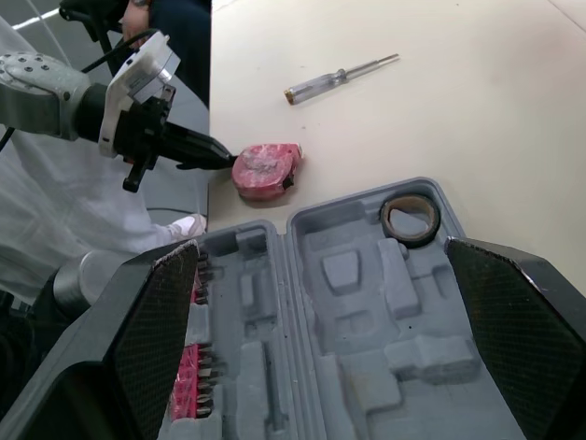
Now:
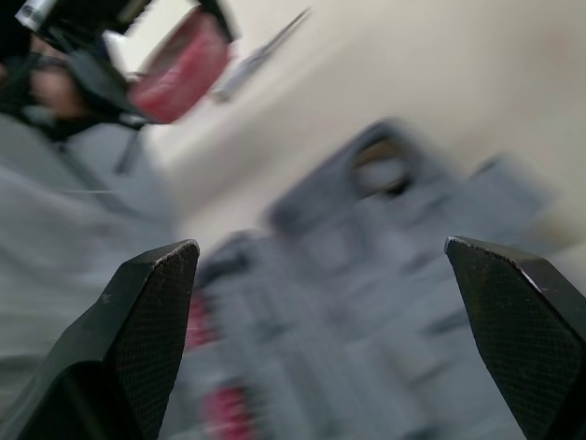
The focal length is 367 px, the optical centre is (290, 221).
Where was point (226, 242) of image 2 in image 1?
[252, 227]
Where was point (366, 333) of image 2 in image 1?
[343, 352]
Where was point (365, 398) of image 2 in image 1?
[323, 404]
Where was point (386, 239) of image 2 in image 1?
[392, 280]
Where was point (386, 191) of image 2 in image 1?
[407, 240]
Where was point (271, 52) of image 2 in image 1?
[352, 79]
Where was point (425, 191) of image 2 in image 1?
[441, 253]
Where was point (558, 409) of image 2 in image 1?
on the gripper
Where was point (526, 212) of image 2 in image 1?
hidden
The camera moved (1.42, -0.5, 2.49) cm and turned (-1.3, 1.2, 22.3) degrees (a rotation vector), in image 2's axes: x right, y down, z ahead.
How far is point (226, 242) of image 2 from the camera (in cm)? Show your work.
In image 1: (252, 227)
Lens distortion: small
Without the rotation = (252, 227) rotated by (1.3, -1.2, -22.3) degrees = (248, 234)
Shift in x = 248 - 226 = 22 px
Pixels from centre = 248 - 290 = -42 px
Depth = (focal length · move right - pixels from centre · move ahead) / shift = (367 · 1.42 - (-42) · 2.49) / 22 = (521.14 - (-104.58)) / 22 = 625.72 / 22 = 28.4 cm
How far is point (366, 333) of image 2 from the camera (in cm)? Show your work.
In image 1: (343, 352)
Lens distortion: small
Without the rotation = (343, 352) rotated by (1.3, -1.2, -22.3) degrees = (379, 314)
Shift in y = 314 - 333 = -19 px
Pixels from centre = 314 - 221 = 93 px
Depth = (focal length · move down - pixels from centre · move ahead) / shift = (367 · (-0.5) - 93 · 2.49) / (-19) = (-183.5 - 231.57) / (-19) = -415.07 / (-19) = 21.8 cm
